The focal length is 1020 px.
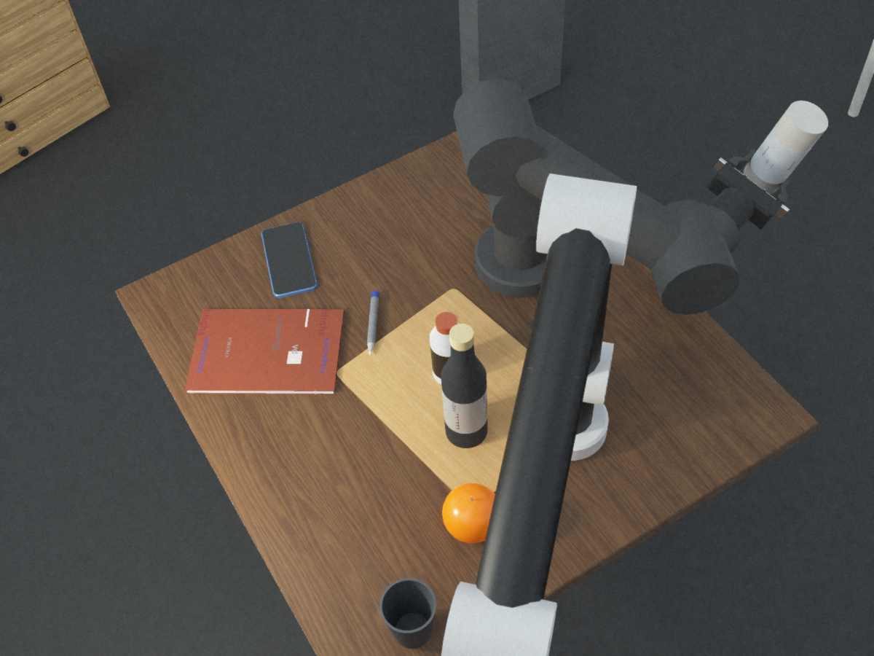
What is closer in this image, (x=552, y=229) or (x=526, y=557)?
(x=526, y=557)

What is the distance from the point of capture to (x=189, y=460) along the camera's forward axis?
225.9cm

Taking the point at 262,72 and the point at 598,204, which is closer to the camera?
the point at 598,204

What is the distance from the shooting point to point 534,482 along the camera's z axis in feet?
3.021

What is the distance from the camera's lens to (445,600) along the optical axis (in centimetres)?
130.3

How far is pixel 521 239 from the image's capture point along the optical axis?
1521mm

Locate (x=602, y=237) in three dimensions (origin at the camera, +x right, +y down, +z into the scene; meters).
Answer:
(0.162, -0.089, 0.999)

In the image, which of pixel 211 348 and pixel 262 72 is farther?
pixel 262 72

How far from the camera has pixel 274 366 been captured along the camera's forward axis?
4.996 feet

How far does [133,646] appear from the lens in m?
2.014

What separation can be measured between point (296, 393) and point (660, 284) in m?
0.546

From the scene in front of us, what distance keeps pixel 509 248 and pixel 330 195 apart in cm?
36.8

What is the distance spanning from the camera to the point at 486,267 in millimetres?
1584

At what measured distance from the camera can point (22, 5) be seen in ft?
8.505

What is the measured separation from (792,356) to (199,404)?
1.437 metres

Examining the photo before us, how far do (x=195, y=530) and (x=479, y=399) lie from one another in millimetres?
1043

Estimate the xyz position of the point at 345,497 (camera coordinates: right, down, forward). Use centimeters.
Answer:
(-12.5, 23.1, 139.8)
